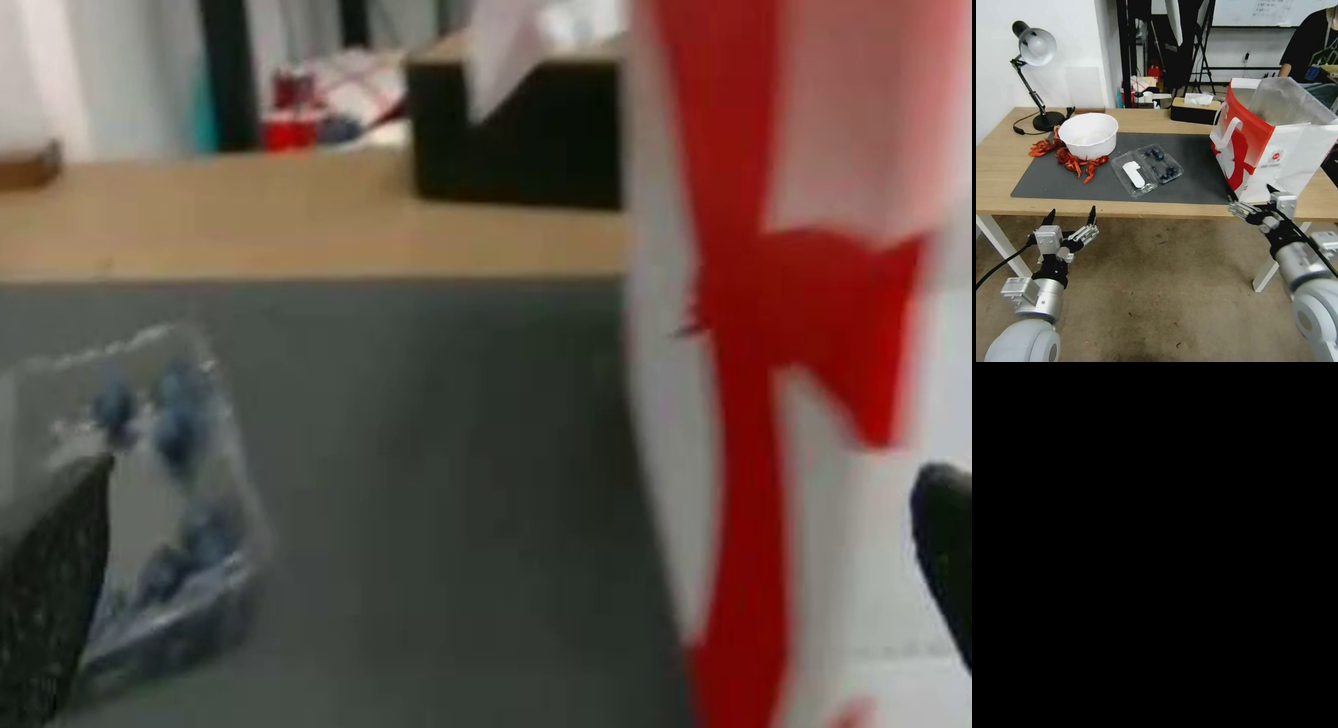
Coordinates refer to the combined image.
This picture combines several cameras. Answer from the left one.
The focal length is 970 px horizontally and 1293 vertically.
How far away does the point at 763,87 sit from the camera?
0.631 ft

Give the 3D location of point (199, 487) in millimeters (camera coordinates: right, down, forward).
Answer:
(-127, 42, 419)

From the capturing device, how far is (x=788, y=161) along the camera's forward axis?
184mm

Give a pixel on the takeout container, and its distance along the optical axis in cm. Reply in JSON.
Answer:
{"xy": [170, 514], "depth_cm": 40.3}

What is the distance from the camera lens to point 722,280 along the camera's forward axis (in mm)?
226

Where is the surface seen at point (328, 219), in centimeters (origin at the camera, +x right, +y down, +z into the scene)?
(-11.4, -7.6, 69.5)

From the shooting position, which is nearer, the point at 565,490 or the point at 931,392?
the point at 931,392

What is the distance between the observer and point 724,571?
0.778ft

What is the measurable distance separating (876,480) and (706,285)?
79 mm

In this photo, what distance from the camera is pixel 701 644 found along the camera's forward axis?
0.865 feet

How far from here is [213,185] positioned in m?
0.78

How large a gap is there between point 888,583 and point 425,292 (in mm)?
434

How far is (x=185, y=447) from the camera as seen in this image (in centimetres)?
44.2

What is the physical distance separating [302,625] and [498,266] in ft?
0.94

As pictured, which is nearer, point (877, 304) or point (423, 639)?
point (877, 304)

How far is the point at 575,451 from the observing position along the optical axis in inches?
17.24

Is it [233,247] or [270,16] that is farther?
[270,16]

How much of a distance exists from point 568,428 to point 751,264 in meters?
0.25
